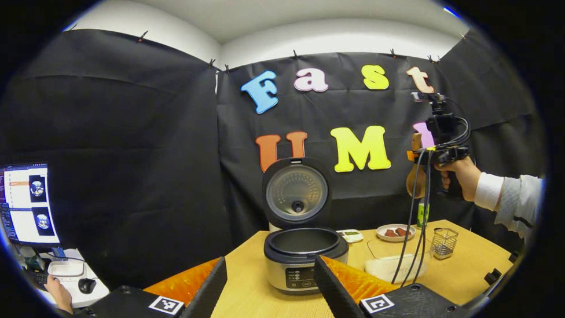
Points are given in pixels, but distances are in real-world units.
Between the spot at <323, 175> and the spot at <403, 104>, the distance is 94 cm.
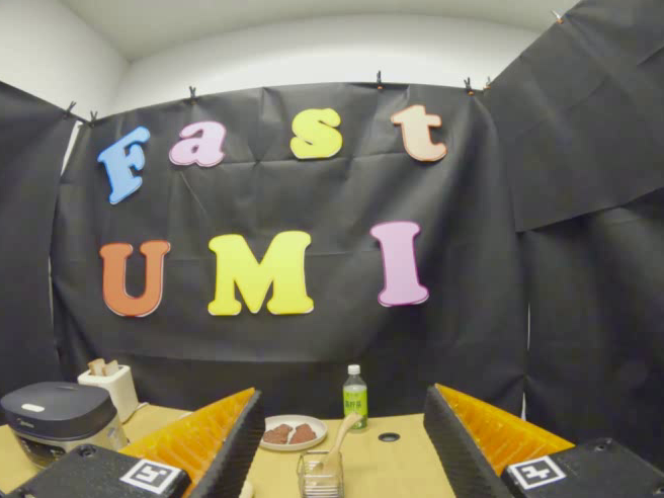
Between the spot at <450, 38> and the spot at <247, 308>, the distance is 217 cm.
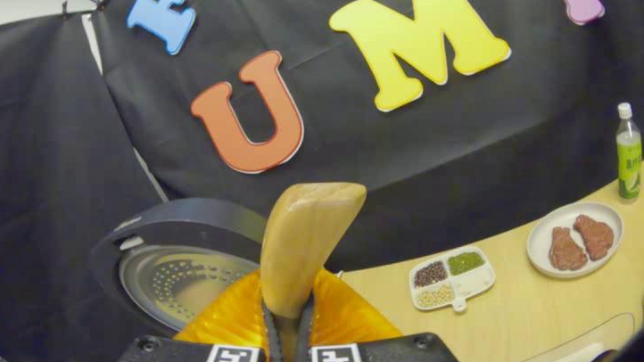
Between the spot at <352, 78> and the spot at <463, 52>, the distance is 27 cm.
